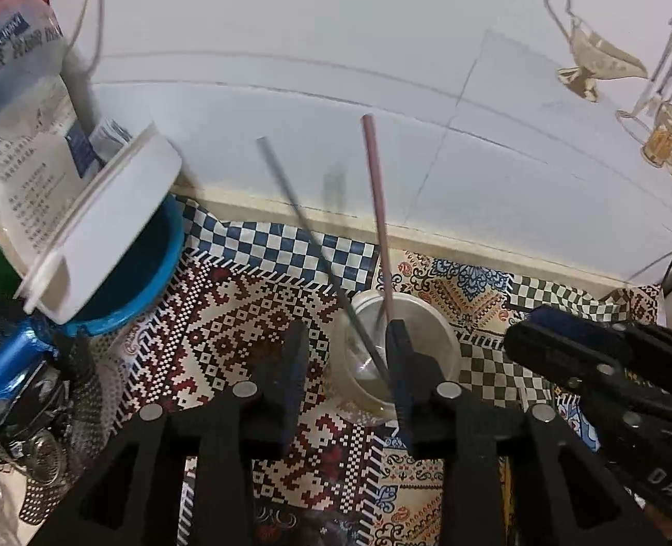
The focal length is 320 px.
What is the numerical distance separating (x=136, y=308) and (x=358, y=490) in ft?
0.778

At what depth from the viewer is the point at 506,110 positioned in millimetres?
212

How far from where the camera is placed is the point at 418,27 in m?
0.171

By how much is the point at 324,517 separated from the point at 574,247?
413 mm

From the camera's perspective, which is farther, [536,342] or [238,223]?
[238,223]

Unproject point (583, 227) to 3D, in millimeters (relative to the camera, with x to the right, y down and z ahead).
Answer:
(301, -50, 297)

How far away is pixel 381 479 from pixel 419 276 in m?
0.218

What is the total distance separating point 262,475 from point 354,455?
79 millimetres

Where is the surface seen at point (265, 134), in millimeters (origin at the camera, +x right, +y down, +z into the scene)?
(-65, -126, 266)

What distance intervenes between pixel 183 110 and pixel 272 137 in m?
0.095

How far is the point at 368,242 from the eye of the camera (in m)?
0.345

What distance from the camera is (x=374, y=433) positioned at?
0.254 metres

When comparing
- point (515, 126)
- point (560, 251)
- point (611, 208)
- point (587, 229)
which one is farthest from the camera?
point (560, 251)

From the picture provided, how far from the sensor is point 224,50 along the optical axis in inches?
7.81

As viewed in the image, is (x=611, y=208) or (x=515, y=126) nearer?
(x=515, y=126)

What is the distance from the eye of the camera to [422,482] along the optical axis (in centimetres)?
23.1

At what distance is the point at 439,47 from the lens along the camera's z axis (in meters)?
0.182

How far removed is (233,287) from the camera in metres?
0.313

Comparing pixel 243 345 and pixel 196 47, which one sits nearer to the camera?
pixel 196 47

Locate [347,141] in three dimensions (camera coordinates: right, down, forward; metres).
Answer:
(0.010, -0.116, 0.265)

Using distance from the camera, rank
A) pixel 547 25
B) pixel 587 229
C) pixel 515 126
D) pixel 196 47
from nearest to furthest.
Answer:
pixel 547 25, pixel 196 47, pixel 515 126, pixel 587 229

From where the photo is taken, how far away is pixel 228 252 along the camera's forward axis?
0.329 metres

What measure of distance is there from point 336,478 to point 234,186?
0.991 ft
